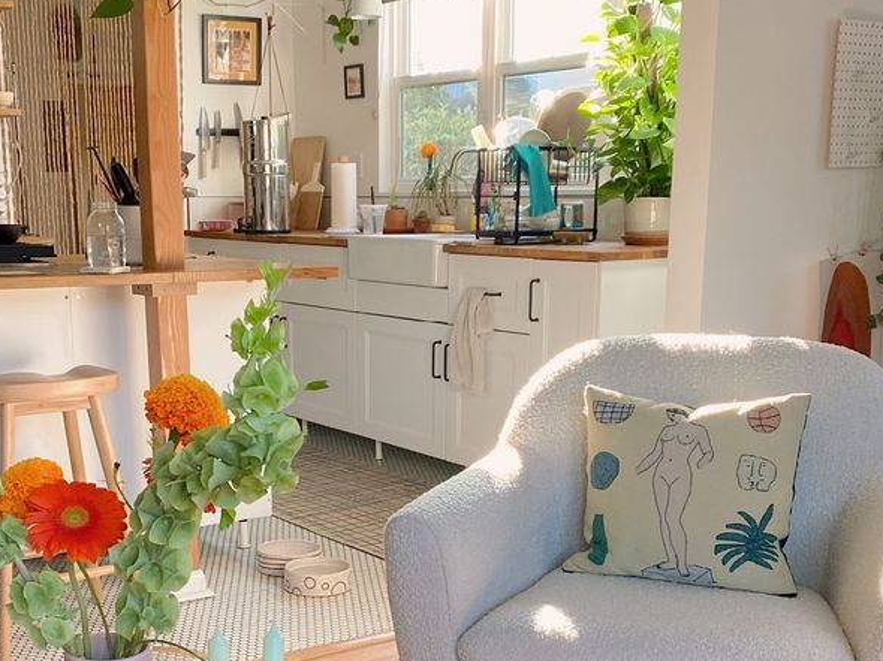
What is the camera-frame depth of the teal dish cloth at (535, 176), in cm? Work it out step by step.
Edges: (526, 142), (543, 217)
Physical size across the view ≈ 25.8 cm
Size in the image = sqrt((543 - 526)^2 + (217 - 142)^2) = 77 px
Focal length ≈ 1330 px
Depth = focal length * physical size / size in the image = 1330 * 25.8 / 77 = 445.6 cm
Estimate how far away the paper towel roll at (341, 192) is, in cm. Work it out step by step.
Edges: (344, 161), (344, 233)
Physical size across the view ≈ 32.0 cm
Size in the image = 233 - 161 = 72 px
Depth = focal length * physical size / size in the image = 1330 * 32.0 / 72 = 591.1 cm
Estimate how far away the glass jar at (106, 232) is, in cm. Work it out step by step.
Edges: (105, 201), (105, 273)
Physical size across the view ≈ 18.7 cm
Size in the image = 273 - 201 = 72 px
Depth = focal length * physical size / size in the image = 1330 * 18.7 / 72 = 345.4 cm
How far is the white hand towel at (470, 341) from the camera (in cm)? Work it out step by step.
Edges: (477, 287), (465, 392)
Physical size across the view ≈ 36.2 cm
Size in the image = sqrt((477 - 465)^2 + (392 - 287)^2) = 106 px
Depth = focal length * physical size / size in the image = 1330 * 36.2 / 106 = 454.2 cm
